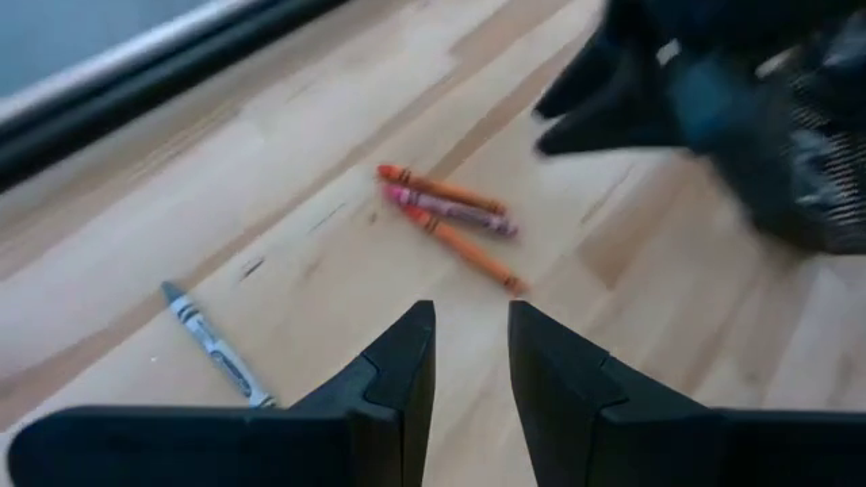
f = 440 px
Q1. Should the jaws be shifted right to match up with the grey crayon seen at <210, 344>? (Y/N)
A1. N

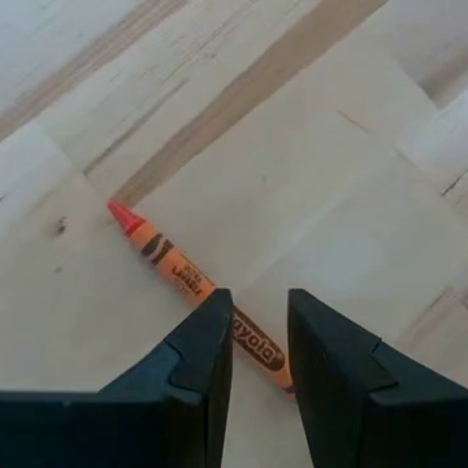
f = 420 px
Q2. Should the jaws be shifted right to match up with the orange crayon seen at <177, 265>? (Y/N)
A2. N

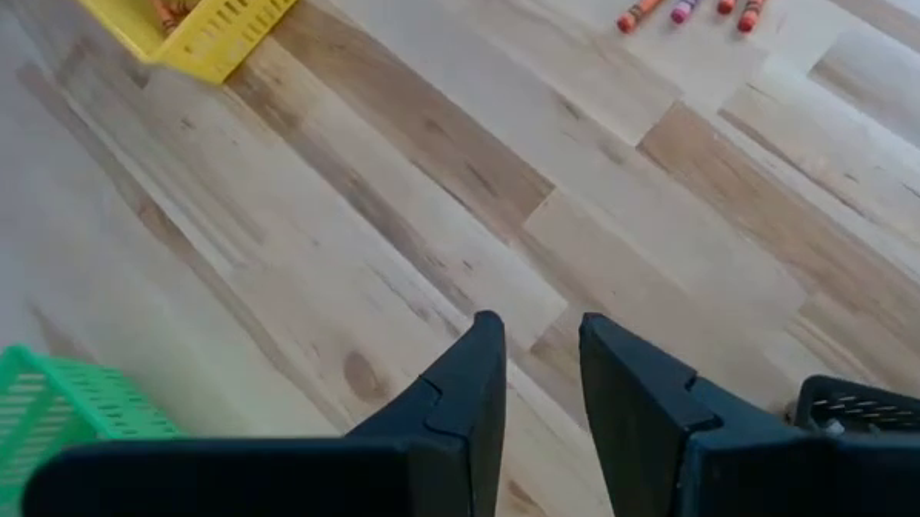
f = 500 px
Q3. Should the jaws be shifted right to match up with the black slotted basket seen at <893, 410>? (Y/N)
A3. Y

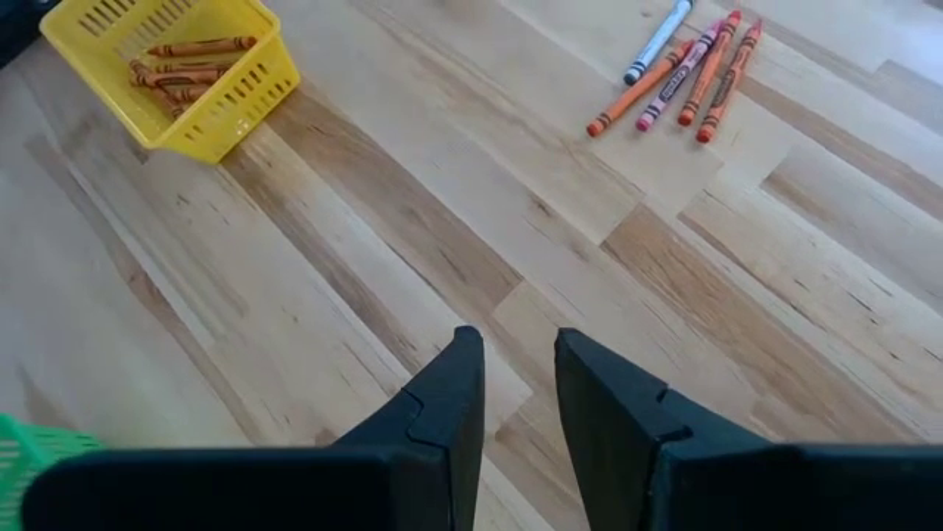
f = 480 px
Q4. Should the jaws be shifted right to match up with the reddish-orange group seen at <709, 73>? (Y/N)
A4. Y

